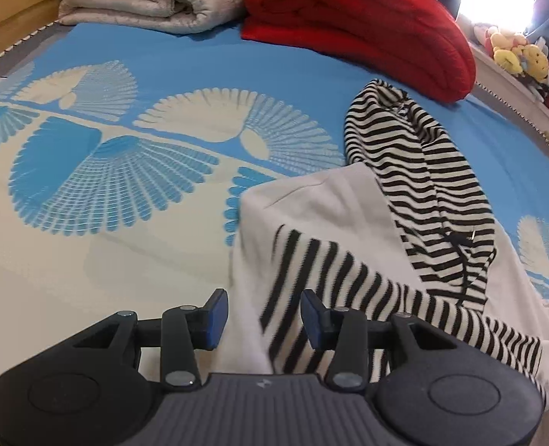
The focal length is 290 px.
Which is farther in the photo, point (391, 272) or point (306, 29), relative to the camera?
point (306, 29)

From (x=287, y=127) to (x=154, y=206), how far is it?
0.205 meters

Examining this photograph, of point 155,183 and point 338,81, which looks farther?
point 338,81

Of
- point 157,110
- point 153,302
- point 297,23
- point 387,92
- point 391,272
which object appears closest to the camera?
point 153,302

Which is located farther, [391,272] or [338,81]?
[338,81]

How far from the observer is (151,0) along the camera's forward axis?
45.9 cm

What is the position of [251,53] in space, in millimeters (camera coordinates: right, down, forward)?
(-44, -337, 493)

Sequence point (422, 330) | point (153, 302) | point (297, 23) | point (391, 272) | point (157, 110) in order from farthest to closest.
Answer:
point (297, 23) > point (157, 110) > point (391, 272) > point (153, 302) > point (422, 330)

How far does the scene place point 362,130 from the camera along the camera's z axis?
1.288 ft

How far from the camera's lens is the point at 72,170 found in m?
0.253

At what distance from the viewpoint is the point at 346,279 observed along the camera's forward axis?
0.228 m

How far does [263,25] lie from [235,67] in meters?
0.197

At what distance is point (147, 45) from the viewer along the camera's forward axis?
1.484 feet

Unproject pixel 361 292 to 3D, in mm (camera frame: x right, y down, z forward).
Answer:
(75, 59, 230)

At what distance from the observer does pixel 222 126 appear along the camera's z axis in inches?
13.26

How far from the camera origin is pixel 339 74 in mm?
517

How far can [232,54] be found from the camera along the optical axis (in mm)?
475

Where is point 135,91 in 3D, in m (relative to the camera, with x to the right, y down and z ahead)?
(-0.205, -0.198, 0.354)

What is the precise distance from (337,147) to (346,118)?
0.250 ft

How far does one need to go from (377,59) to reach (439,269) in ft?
1.683

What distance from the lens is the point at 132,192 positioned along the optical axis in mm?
255

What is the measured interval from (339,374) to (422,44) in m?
0.664

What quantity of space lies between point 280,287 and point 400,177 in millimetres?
217
